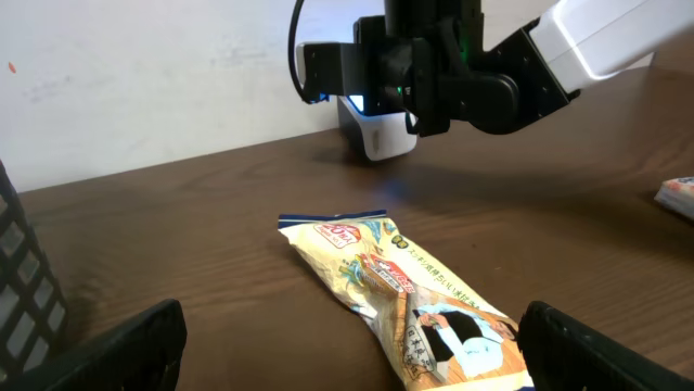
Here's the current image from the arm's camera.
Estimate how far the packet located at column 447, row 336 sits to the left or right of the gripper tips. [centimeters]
5.7 right
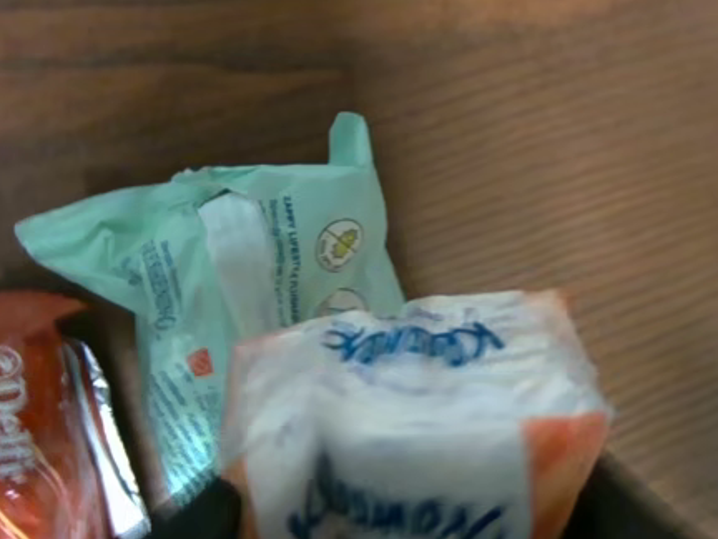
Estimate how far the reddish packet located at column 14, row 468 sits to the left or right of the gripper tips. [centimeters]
7.3 left
